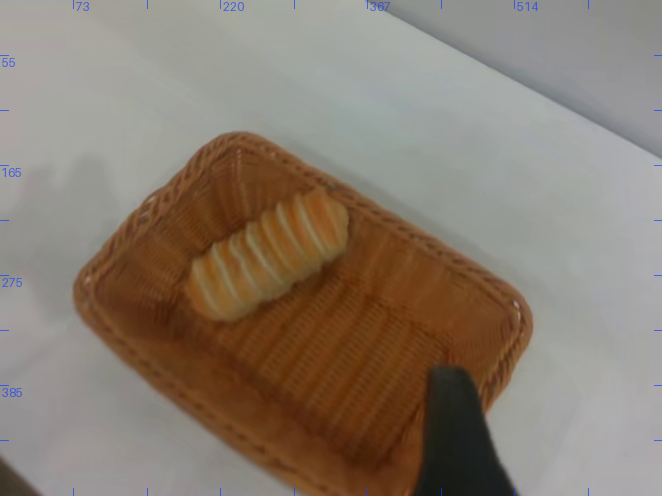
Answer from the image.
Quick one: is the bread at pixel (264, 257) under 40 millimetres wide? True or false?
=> False
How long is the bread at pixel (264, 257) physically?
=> 145 millimetres end to end.
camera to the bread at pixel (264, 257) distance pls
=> 484 millimetres from the camera.
